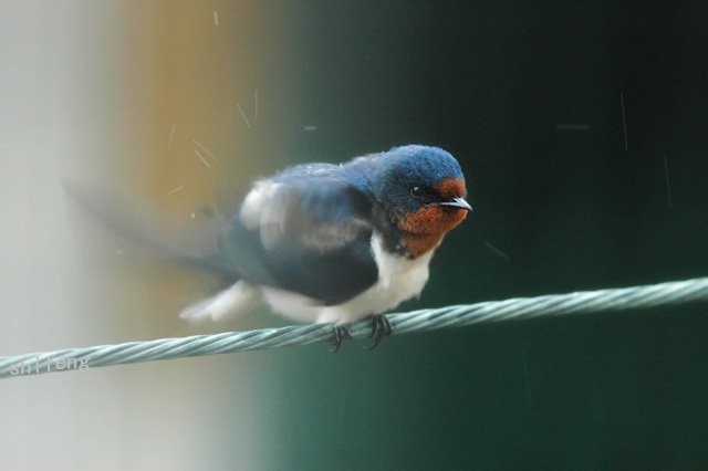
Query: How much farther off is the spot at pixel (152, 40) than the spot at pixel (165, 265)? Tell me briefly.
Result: Around 18.2 cm, I think.
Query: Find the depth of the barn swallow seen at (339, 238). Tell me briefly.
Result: Depth: 44.8 cm.
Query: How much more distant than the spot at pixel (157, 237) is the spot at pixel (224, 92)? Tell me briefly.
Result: 16.5 cm farther.
